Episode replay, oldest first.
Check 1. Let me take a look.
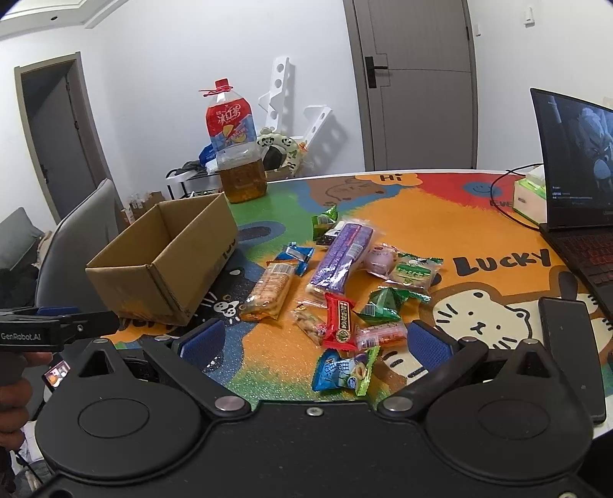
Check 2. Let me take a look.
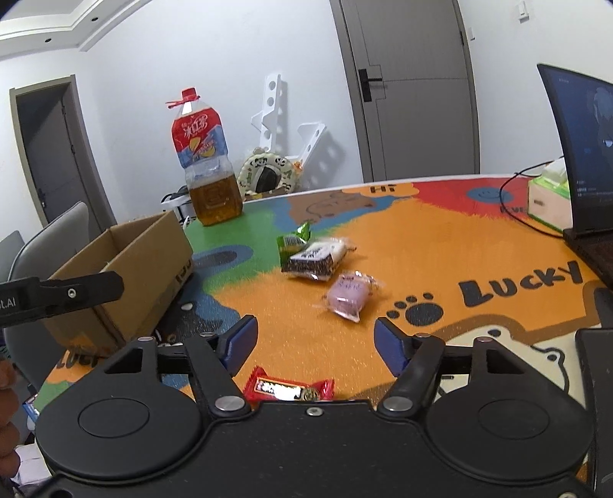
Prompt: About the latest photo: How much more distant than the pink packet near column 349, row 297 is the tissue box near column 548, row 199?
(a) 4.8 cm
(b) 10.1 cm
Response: (a)

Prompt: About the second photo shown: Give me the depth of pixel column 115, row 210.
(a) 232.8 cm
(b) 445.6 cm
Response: (a)

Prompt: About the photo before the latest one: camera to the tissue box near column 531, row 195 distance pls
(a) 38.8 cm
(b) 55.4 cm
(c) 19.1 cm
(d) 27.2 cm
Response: (a)

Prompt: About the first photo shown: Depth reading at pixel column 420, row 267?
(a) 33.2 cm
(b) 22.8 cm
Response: (a)

